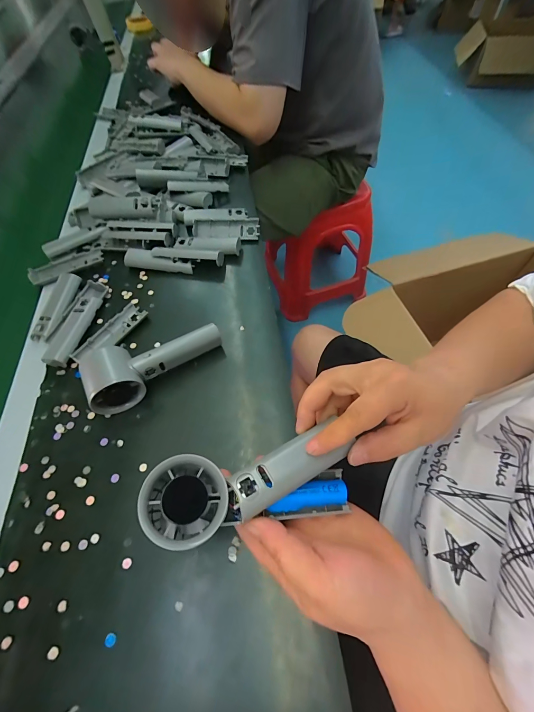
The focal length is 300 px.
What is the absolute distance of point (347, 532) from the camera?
0.759 ft

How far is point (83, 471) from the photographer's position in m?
0.32

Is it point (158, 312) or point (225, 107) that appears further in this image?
point (225, 107)

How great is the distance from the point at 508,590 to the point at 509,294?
0.30m

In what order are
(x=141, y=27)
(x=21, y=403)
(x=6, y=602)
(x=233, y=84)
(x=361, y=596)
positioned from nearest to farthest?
(x=361, y=596), (x=6, y=602), (x=21, y=403), (x=233, y=84), (x=141, y=27)

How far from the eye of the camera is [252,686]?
236 millimetres

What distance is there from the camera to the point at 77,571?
0.906 ft

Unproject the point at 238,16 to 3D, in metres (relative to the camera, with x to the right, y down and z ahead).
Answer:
(-0.054, -0.637, 0.571)

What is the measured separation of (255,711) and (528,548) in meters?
0.23

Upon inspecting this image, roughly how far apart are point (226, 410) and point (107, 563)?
17.7cm

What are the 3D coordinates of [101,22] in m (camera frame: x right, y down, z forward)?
(-0.482, -0.973, 0.888)

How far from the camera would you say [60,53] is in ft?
3.96

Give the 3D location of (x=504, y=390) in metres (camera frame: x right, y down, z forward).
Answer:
(0.261, 0.038, 0.334)

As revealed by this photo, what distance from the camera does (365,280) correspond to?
134.1 cm

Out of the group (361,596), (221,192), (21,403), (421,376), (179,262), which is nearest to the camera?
(361,596)

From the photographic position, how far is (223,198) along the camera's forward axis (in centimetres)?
56.2

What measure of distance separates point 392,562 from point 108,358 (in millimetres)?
318

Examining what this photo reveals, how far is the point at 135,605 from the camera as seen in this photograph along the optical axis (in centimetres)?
26.2

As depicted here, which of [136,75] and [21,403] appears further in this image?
[136,75]

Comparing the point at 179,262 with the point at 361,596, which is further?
the point at 179,262

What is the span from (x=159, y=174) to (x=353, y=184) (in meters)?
0.64

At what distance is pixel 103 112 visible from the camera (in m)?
0.79

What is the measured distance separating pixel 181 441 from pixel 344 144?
2.802 feet
